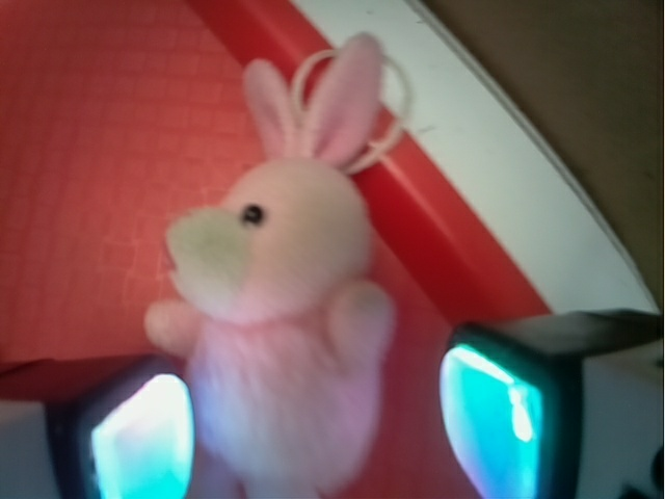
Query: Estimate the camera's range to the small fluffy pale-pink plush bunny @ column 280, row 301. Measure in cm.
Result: about 5.8 cm
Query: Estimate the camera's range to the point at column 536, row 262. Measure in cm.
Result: about 10.0 cm
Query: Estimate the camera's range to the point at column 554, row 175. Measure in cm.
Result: about 10.3 cm
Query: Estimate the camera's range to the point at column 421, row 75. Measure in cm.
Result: about 10.3 cm
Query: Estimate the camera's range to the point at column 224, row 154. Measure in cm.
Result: about 9.7 cm
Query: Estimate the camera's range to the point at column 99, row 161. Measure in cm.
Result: about 9.5 cm
